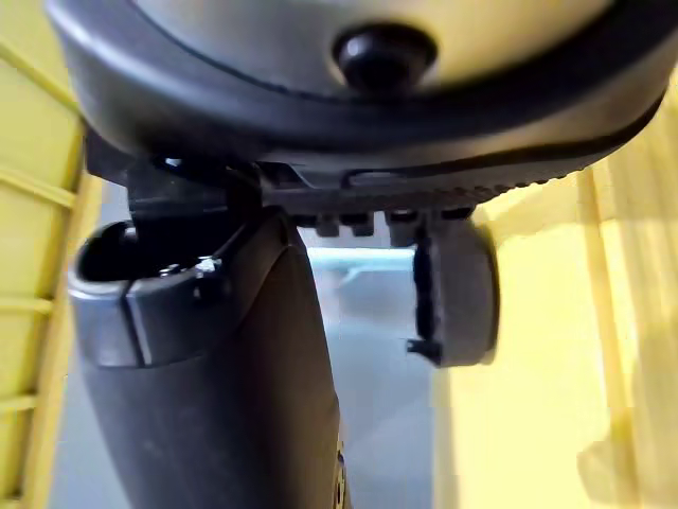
Nearer to camera: the surface at (153, 51), or the surface at (322, 331)?
Answer:
surface at (153, 51)
What's the z-distance of the surface at (587, 121) from the camera, in centimeters? Just the number.
Answer:
6.0
So how far away from us is the surface at (184, 21) in this picture, in centimeters? Just the number.
Answer:
4.8
Find the depth of the surface at (303, 408). (Unit: centimeters) Just the number.
Answer:
7.1
the camera and the surface at (287, 388) less than 4.2 centimetres apart?
Answer:
No.
How far apart are the surface at (184, 21) and the surface at (303, 408) in real space, point to point, in centimeters? Just the number.
Answer:
7.4
